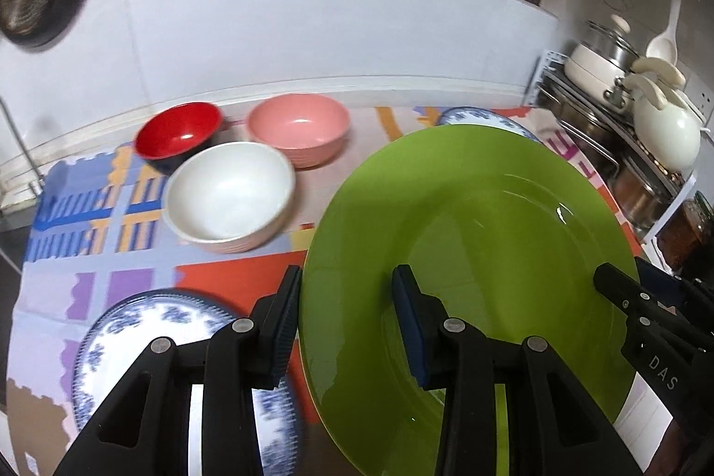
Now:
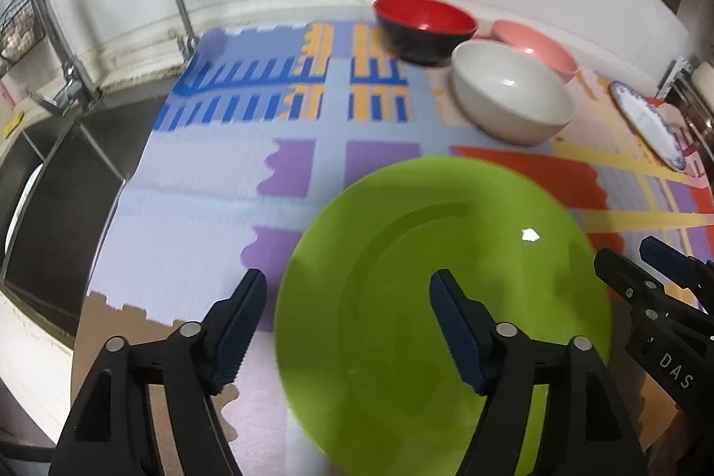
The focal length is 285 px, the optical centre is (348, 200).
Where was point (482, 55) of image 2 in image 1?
[213, 163]
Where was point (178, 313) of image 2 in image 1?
[42, 391]
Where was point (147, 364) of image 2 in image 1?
on the gripper
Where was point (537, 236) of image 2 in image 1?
hidden
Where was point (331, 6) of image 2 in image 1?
[131, 127]
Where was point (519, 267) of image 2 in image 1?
hidden
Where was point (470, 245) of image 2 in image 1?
hidden
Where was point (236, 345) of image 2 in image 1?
on the gripper
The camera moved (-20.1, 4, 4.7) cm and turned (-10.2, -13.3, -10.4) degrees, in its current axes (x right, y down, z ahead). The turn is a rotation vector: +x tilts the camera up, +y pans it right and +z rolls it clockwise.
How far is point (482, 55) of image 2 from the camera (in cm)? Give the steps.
Match in image 1: (213, 163)
Lens distortion: too large to triangulate
Estimated depth ~ 24.2 cm
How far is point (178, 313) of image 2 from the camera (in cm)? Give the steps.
Match in image 1: (42, 391)
Lens distortion: too large to triangulate
Estimated depth ~ 15.2 cm
